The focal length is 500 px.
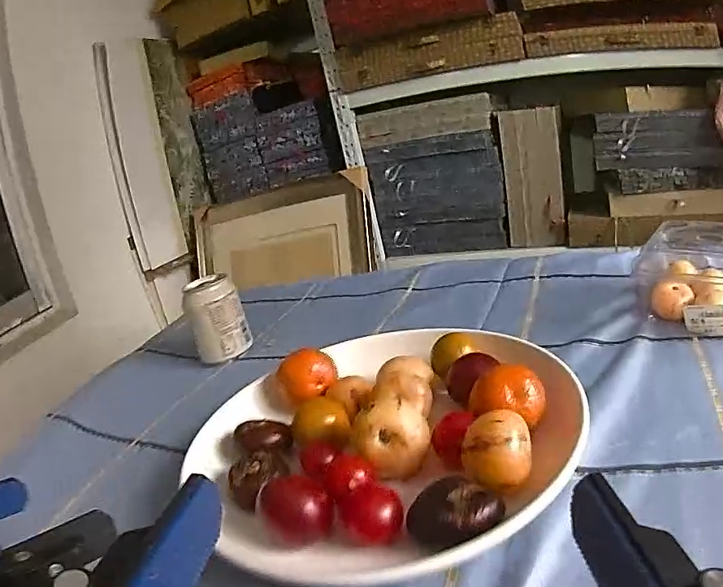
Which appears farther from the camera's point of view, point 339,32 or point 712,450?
point 339,32

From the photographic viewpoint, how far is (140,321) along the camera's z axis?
1.531 meters

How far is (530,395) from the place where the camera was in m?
0.273

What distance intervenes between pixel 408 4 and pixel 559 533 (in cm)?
126.3

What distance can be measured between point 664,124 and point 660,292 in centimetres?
94.8

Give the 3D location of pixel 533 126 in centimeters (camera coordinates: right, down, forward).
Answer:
(45.4, -46.2, 124.3)

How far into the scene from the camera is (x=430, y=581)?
0.209 metres

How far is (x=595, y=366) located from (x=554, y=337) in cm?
6.6

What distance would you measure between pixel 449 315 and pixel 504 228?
93.7 cm

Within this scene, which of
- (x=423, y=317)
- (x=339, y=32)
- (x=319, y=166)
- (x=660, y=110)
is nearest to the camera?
(x=423, y=317)

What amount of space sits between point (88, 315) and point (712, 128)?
1832 mm

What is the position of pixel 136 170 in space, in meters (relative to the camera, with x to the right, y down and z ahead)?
(-0.747, -0.421, 1.513)

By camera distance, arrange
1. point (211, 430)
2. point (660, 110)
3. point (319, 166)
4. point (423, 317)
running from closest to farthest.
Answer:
point (211, 430) < point (423, 317) < point (660, 110) < point (319, 166)

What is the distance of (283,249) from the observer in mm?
1523

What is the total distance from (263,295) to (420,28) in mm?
907

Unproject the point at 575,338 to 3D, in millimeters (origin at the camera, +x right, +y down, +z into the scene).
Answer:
(186, 36, 405)

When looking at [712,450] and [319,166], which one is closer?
[712,450]

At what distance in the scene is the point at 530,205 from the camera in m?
1.322

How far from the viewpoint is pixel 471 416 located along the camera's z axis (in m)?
0.277

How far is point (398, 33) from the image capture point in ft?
4.050

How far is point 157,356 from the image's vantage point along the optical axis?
598 millimetres

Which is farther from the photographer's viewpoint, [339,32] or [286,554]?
[339,32]

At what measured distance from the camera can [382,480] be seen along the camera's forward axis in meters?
0.279
